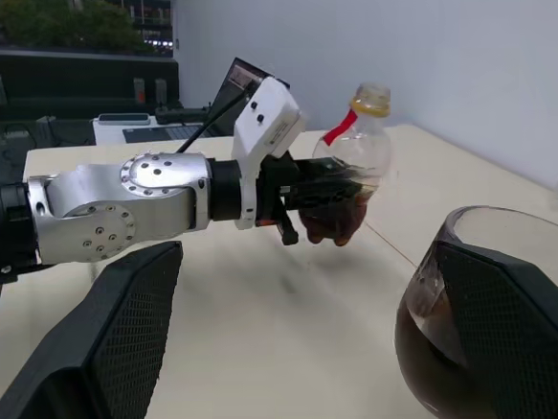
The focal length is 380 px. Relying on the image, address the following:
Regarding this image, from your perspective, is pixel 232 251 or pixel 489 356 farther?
pixel 232 251

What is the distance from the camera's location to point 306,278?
0.378 meters

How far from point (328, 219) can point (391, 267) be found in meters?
0.107

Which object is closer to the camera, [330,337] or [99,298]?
[99,298]

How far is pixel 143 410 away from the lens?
2.88 inches

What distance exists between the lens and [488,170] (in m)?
0.683

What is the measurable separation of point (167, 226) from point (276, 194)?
8.6 cm

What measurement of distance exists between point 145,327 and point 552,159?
2.438 feet

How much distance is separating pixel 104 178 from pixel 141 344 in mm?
207

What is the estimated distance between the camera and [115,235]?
25.9cm

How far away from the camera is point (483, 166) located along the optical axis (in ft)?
2.292

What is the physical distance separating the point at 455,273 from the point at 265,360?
22.6cm

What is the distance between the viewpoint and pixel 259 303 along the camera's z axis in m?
0.341

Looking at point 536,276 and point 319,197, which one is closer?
point 536,276

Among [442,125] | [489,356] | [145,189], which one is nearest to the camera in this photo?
[489,356]

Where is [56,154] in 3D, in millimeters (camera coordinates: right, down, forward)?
(-331, -81, 555)

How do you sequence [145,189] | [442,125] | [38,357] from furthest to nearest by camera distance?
[442,125], [145,189], [38,357]

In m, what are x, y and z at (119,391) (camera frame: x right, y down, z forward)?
(-0.028, 0.031, 0.064)

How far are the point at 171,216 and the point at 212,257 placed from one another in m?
0.125

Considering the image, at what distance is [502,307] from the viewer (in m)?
0.076

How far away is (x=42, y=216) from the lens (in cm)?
23.3

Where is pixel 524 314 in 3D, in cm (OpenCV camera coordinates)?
(4.5, 1.9, 6.9)

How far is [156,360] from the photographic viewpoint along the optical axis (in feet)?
0.268
